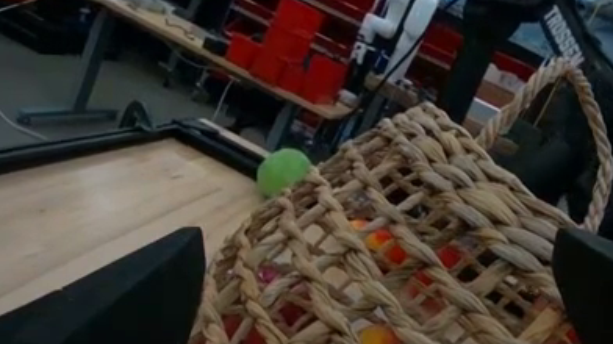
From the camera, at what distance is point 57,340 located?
63mm

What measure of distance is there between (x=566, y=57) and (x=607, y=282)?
1.845 feet

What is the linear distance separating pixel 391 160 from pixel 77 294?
0.529ft

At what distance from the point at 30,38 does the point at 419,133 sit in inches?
165.74

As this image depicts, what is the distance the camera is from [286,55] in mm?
2272

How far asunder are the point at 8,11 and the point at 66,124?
4.828ft

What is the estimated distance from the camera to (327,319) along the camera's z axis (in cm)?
16.7

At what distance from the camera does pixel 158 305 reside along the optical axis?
8.7cm

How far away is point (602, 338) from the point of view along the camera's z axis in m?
0.087

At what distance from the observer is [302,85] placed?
2.310 m

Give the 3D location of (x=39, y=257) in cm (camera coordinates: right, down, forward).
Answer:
(-20.6, 6.6, 40.6)

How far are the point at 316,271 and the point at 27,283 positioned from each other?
27.9 centimetres

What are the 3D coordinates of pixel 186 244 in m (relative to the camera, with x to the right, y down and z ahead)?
(-0.023, 0.014, 0.099)

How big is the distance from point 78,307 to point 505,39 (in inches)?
27.41

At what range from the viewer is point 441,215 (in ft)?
0.634

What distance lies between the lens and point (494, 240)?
0.180 metres

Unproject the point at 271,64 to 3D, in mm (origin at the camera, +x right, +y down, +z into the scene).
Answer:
(-154, -483, 2293)

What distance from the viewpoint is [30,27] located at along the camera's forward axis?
148.53 inches

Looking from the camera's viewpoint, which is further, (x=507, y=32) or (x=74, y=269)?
(x=507, y=32)
